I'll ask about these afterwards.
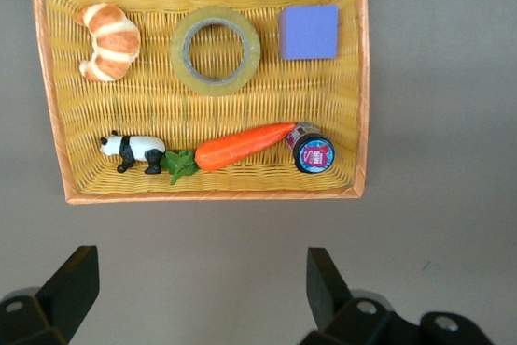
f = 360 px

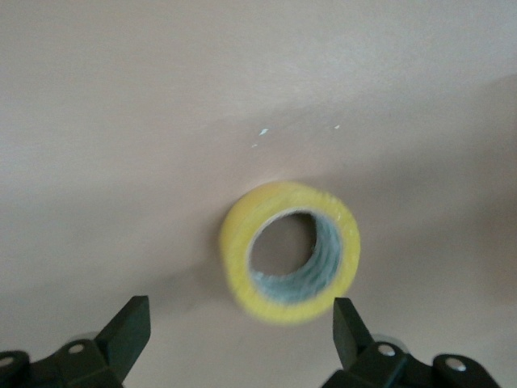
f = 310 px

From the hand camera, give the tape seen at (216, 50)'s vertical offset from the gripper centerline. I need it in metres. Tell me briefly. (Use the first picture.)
The tape seen at (216, 50) is 0.144m up.
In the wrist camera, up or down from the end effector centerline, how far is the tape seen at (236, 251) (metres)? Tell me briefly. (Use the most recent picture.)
Looks like 0.018m up.
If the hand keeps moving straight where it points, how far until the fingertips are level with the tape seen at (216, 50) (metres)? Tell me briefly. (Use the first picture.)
That'd be 0.345m.
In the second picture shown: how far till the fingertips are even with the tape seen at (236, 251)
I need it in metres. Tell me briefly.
I'd say 0.061m.
